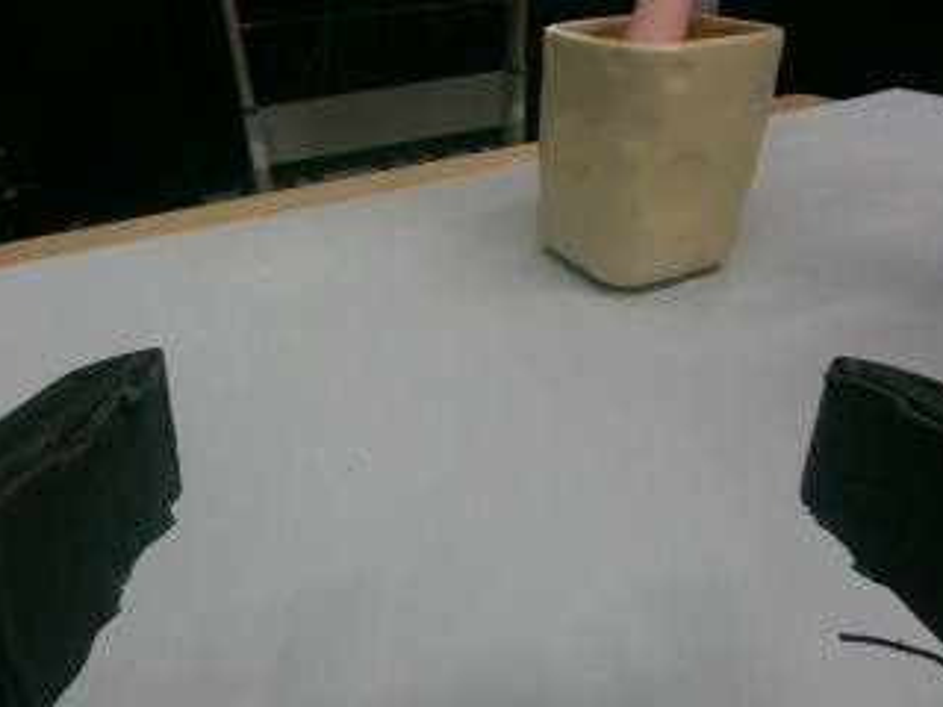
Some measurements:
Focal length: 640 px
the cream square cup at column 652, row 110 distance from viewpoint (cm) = 25.8
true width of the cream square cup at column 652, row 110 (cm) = 9.8
